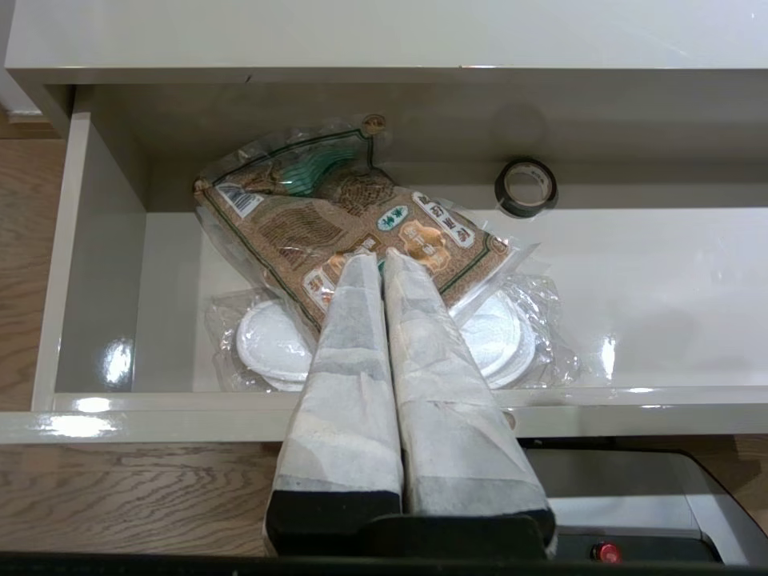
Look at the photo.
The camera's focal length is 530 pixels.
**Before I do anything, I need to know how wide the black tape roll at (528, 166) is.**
I'd say 6.7 cm.

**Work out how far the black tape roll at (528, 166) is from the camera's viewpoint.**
Somewhere near 60.5 cm.

